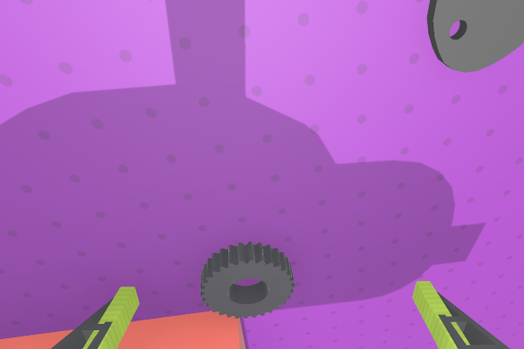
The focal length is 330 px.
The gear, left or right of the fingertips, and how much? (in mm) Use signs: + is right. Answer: -10
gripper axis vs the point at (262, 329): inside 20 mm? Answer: nope
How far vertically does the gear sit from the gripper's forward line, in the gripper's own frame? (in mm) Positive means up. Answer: 15
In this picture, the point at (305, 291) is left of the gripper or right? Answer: right
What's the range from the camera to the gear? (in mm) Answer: 107
